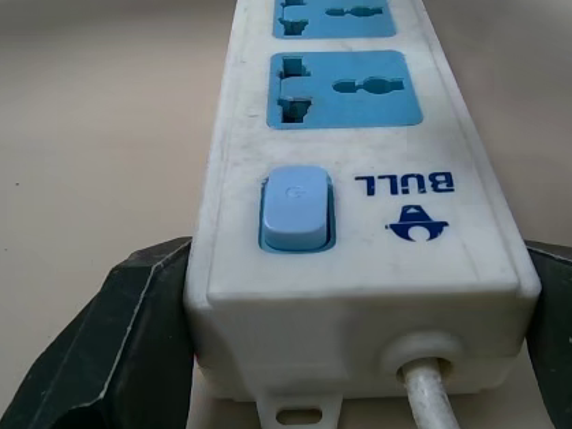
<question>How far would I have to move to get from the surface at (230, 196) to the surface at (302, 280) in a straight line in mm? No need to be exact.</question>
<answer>22 mm</answer>
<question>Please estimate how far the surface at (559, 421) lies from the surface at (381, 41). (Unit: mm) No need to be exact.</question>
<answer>91 mm</answer>
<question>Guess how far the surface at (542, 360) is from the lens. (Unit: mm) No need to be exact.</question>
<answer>82 mm</answer>
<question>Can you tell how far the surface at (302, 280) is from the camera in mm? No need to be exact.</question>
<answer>80 mm</answer>
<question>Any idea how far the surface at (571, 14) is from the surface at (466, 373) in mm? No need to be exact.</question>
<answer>166 mm</answer>
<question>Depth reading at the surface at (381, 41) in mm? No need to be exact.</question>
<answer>130 mm</answer>
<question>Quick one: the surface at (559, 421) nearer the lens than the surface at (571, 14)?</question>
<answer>yes</answer>
